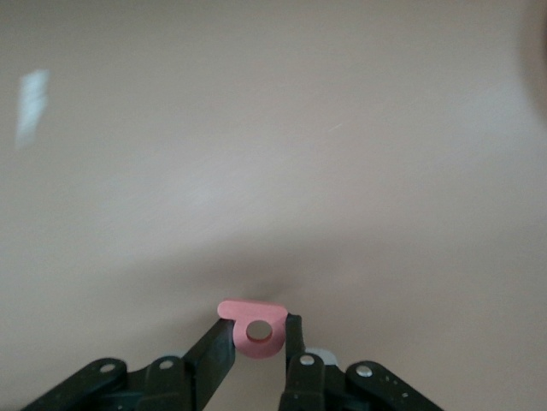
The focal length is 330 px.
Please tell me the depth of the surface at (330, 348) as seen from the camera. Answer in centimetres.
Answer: 26.1
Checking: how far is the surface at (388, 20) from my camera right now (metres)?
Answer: 0.283
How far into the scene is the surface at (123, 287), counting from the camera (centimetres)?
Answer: 24.2
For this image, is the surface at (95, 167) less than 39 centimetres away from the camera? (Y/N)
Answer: Y
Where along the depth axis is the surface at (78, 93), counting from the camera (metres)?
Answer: 0.245
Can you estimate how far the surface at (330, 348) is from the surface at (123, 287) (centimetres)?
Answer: 16.5
